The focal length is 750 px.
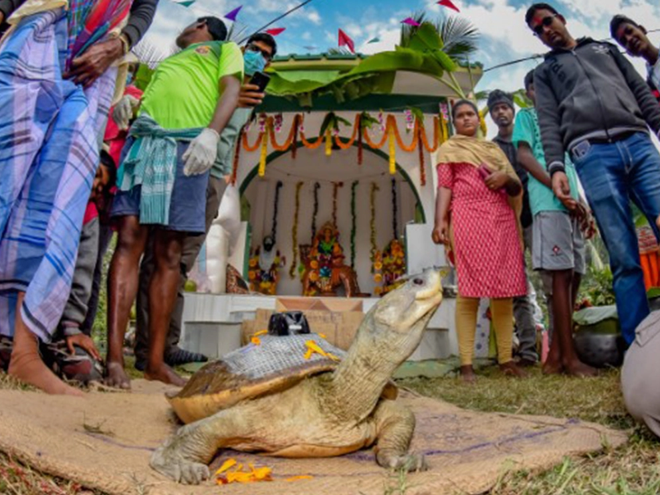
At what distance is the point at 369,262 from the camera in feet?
38.6

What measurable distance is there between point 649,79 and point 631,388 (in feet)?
7.20

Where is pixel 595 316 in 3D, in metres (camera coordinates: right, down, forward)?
(1.41, 0.37, 3.98)

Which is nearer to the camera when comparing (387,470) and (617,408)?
(387,470)

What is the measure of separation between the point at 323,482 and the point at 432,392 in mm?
1911

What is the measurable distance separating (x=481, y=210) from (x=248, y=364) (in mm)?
2389

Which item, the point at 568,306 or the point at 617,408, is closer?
the point at 617,408

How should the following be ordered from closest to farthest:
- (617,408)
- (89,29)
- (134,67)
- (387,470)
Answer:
(387,470)
(617,408)
(89,29)
(134,67)

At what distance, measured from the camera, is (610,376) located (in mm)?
3237

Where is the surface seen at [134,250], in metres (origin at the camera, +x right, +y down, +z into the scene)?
(-0.81, 0.01, 3.12)

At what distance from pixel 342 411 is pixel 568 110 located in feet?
7.50

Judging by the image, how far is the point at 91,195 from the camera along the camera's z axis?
10.7 feet

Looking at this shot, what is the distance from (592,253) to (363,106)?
3.66 metres

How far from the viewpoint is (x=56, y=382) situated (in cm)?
240

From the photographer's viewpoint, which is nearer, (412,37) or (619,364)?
(619,364)

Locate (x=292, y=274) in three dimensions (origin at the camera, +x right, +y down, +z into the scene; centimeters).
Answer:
(-58, 42, 1168)

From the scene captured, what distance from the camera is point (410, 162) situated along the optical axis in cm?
899

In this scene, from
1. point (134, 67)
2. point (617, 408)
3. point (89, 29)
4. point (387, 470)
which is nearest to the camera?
point (387, 470)

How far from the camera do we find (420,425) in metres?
2.17

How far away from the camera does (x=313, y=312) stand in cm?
502

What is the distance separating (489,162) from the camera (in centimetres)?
402

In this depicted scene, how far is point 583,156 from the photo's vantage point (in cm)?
337

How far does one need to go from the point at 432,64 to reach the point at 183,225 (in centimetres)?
339
